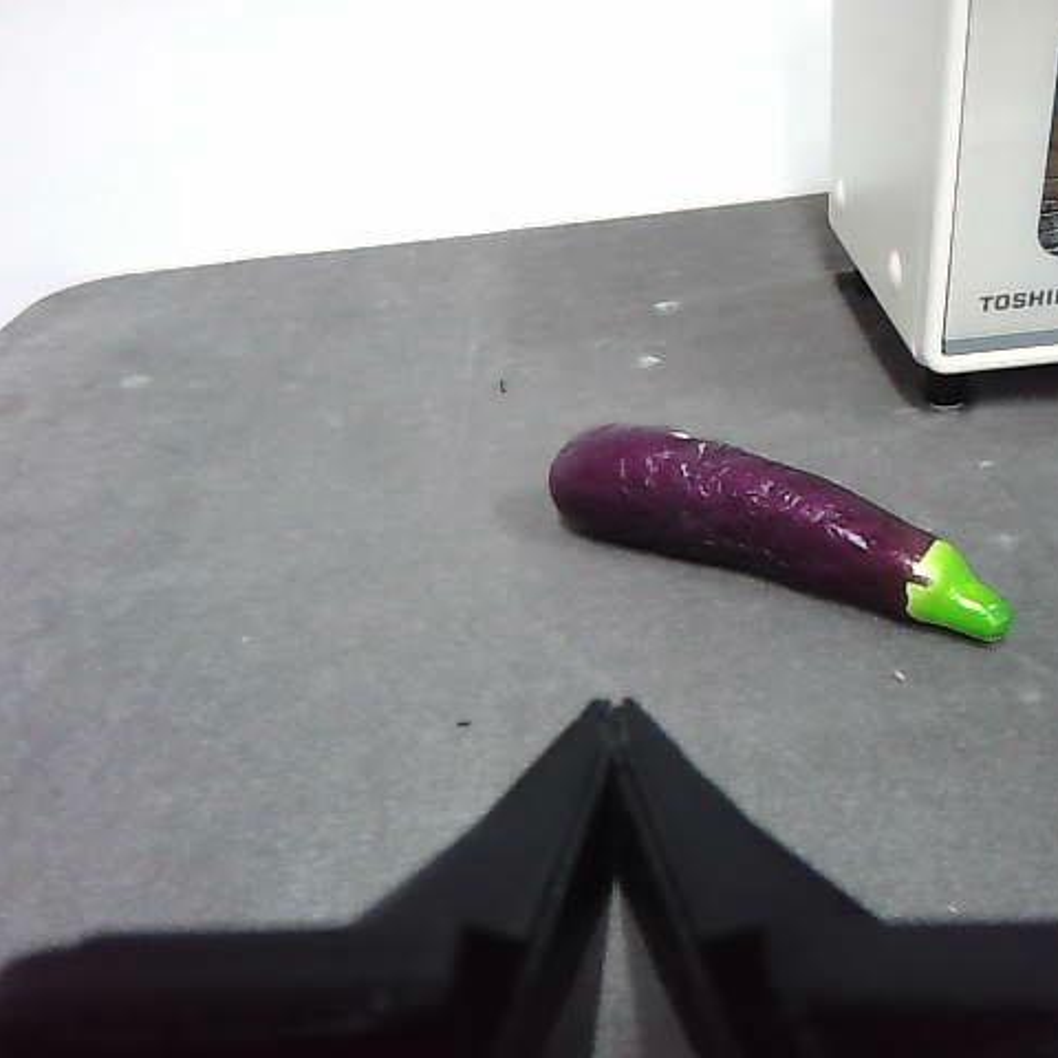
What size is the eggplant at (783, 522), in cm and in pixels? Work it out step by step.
Real size ≈ 15.5 cm
Opposite edges: (554, 462), (974, 573)
Size in pixels = sqrt((974 - 554)^2 + (573 - 462)^2) = 434 px
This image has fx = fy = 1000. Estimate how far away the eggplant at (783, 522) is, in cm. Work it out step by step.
Distance from the camera = focal length * real size / size in pixels = 1000 * 15.5 / 434 = 35.7 cm
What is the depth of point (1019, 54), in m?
0.34
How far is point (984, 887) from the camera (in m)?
0.24
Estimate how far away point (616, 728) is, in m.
0.12
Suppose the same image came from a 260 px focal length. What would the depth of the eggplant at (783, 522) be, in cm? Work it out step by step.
Distance from the camera = focal length * real size / size in pixels = 260 * 15.5 / 434 = 9.3 cm
